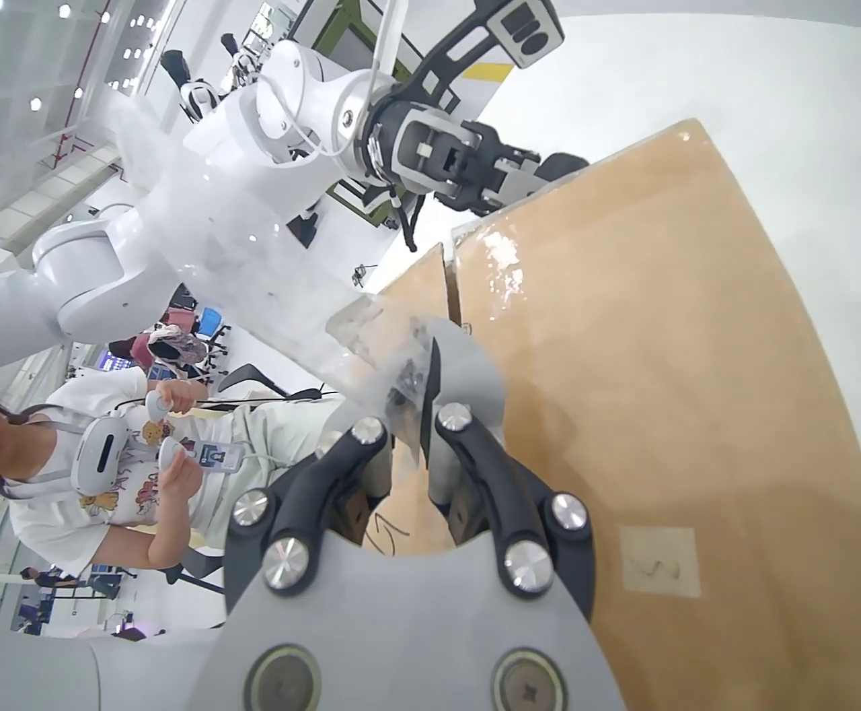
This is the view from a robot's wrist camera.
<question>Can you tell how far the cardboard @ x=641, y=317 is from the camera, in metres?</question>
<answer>0.111 m</answer>
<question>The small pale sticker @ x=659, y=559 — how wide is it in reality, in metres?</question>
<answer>0.021 m</answer>
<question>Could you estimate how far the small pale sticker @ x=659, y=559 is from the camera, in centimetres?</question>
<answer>8.9 cm</answer>
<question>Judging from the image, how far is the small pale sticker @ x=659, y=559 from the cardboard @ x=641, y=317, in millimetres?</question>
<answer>78 mm</answer>
